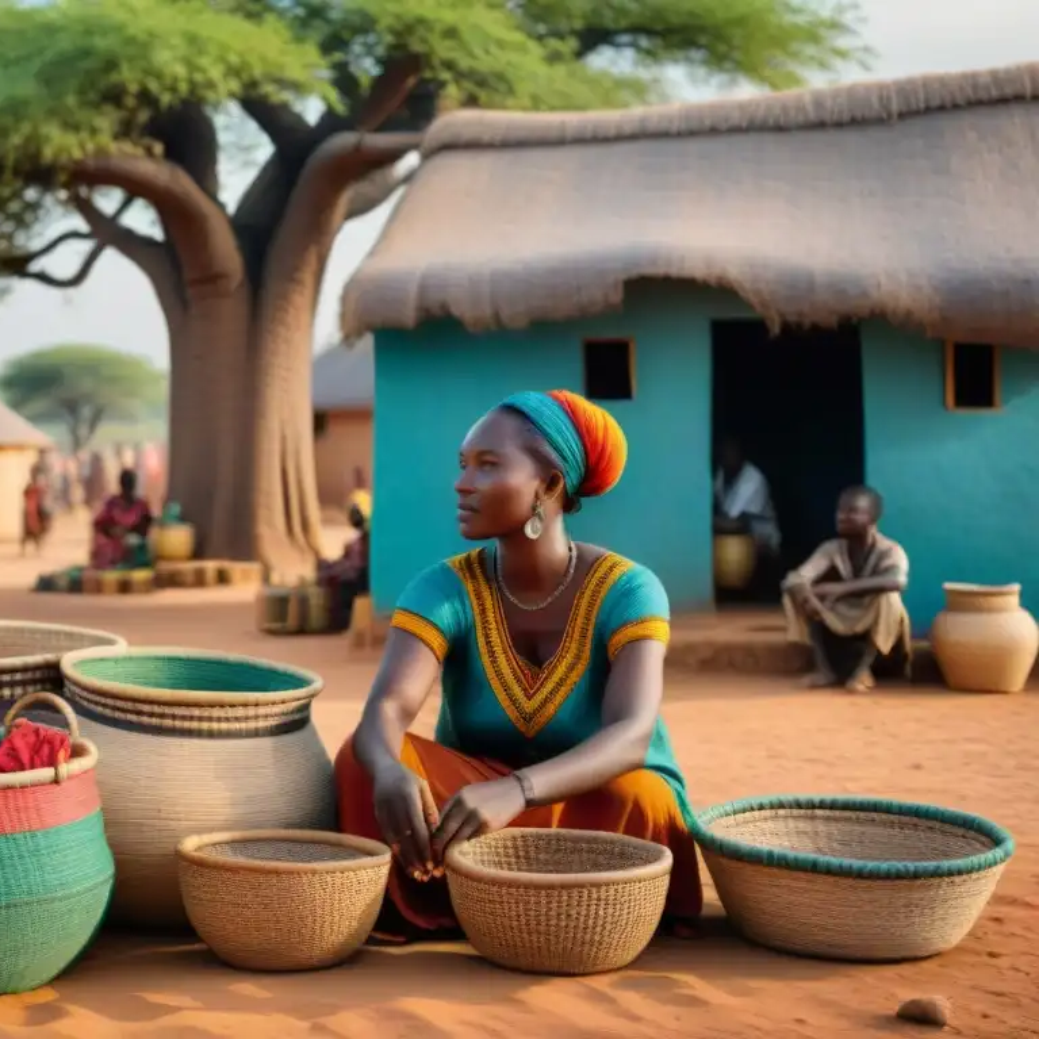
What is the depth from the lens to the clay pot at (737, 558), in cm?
1117.2
